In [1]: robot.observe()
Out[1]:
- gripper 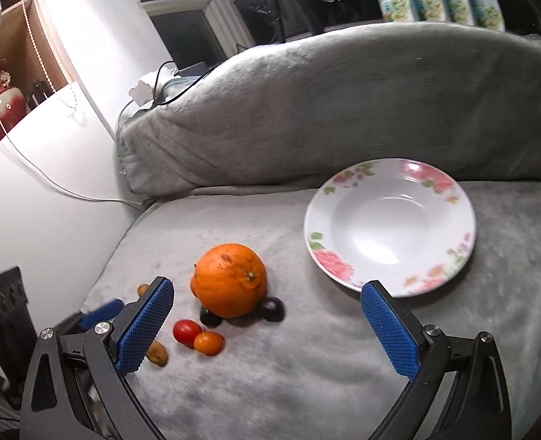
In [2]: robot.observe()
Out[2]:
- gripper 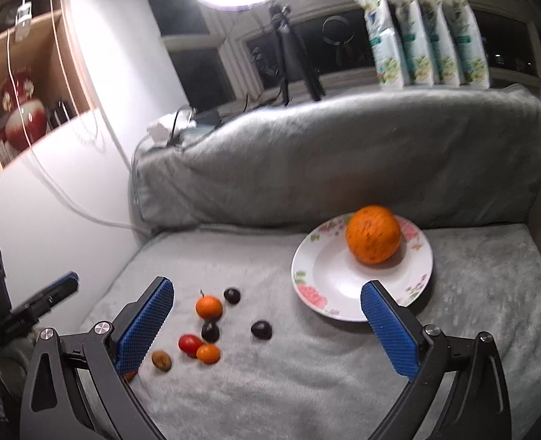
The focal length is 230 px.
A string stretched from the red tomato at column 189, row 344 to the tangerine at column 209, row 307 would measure 6.0 centimetres.
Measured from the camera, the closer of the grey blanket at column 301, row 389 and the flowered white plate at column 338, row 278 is the grey blanket.
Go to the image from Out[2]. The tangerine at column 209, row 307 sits 28.2 centimetres from the camera.
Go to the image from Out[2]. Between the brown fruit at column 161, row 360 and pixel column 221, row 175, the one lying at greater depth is pixel column 221, row 175.
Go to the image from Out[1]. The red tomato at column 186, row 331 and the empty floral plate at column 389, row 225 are 24.1 centimetres apart.
